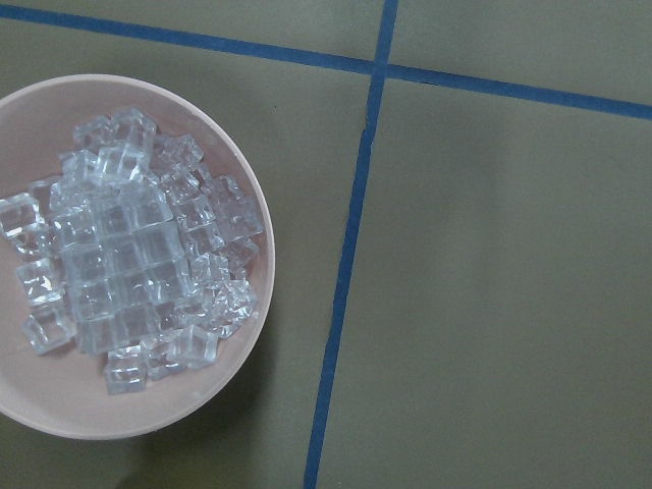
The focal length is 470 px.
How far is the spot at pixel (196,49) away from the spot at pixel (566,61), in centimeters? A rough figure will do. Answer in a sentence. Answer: Taking depth into account, the spot at pixel (196,49) and the spot at pixel (566,61) are 27 cm apart.
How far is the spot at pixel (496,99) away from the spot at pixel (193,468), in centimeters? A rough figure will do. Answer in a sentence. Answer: Taking depth into account, the spot at pixel (496,99) and the spot at pixel (193,468) are 36 cm apart.
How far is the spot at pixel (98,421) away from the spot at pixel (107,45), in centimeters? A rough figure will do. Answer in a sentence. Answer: Taking depth into account, the spot at pixel (98,421) and the spot at pixel (107,45) are 27 cm apart.
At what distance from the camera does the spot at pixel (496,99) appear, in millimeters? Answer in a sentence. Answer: The distance from the camera to the spot at pixel (496,99) is 347 mm.
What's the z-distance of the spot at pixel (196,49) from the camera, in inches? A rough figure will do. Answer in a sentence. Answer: The distance from the camera to the spot at pixel (196,49) is 14 in.
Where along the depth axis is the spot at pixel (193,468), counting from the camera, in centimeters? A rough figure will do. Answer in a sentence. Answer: Relative to the camera, the spot at pixel (193,468) sits at a depth of 36 cm.
